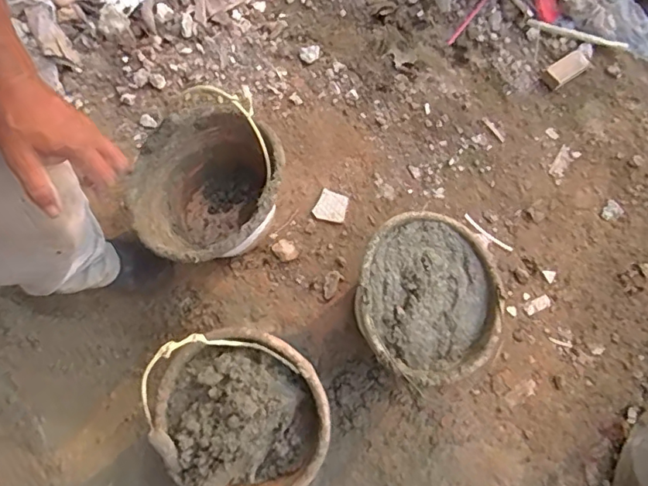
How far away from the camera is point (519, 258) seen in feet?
3.818

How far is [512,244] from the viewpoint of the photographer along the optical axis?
117.2 centimetres

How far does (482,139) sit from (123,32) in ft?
2.819

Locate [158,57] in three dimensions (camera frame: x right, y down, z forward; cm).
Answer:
(-37.2, -41.8, 116.6)

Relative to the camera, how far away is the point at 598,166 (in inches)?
48.44

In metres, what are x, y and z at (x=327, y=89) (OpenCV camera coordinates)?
(0.008, -0.359, 1.205)

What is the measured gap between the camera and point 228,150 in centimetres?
106.8

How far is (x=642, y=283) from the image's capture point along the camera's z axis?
115.0 cm

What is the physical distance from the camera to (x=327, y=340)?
1.039 meters

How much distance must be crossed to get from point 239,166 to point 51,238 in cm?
45.4

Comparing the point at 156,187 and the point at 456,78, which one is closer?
the point at 156,187

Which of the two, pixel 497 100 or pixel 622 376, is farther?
pixel 497 100

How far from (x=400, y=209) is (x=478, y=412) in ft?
1.413

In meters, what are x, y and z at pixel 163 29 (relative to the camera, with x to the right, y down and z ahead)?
(-0.364, -0.488, 1.175)

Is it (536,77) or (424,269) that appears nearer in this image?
(424,269)

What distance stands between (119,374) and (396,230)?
59.2cm

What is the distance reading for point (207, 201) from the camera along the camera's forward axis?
107.4cm

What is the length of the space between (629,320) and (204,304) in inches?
35.06

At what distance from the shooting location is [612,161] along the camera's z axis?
1232 mm

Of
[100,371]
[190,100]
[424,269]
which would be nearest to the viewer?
[424,269]

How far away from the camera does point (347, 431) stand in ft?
3.329

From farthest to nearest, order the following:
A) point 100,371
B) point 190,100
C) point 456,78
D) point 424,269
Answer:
point 456,78 > point 190,100 > point 100,371 > point 424,269

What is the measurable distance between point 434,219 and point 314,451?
43.8 cm
